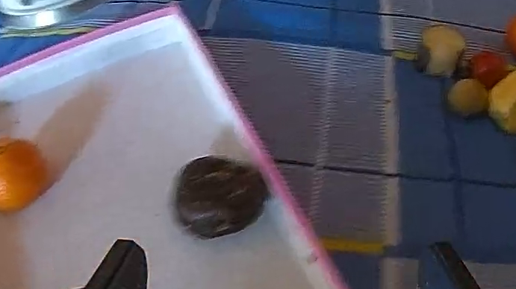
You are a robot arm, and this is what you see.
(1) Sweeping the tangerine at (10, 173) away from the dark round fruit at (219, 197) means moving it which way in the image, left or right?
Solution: left
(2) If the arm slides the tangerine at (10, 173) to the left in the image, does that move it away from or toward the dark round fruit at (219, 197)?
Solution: away from
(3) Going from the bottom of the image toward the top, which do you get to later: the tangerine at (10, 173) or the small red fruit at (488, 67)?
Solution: the small red fruit
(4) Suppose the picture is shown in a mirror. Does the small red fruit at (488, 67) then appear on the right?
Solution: no
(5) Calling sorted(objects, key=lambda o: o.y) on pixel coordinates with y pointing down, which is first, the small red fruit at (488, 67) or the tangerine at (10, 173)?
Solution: the small red fruit
